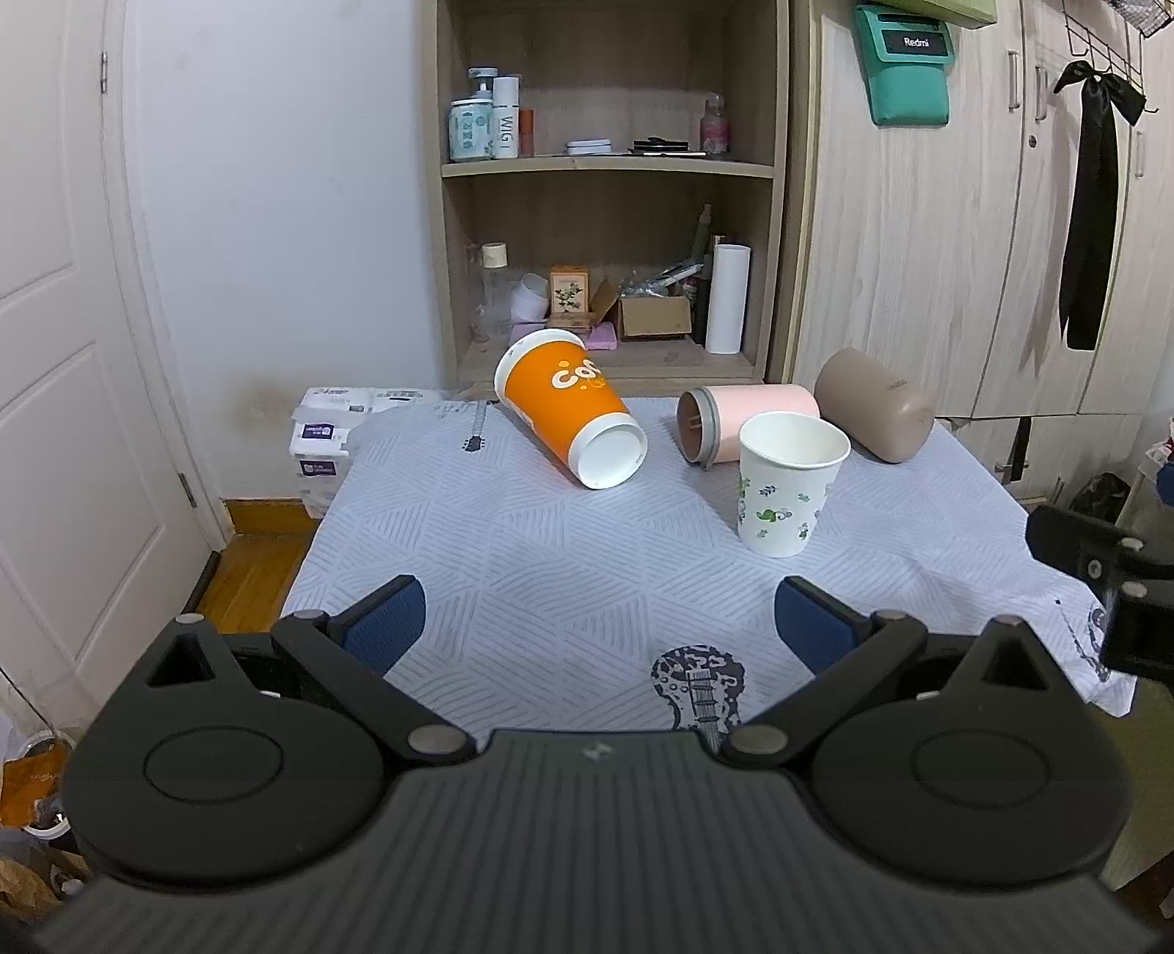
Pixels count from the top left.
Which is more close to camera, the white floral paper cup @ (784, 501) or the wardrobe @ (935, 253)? The white floral paper cup.
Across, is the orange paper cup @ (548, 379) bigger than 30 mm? Yes.
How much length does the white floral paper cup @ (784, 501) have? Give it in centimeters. I'd put the white floral paper cup @ (784, 501) at 10.0 cm.
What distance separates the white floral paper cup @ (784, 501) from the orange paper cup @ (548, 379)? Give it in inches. Estimated: 8.2 in.
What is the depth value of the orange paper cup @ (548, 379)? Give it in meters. The camera is 0.432 m from the orange paper cup @ (548, 379).
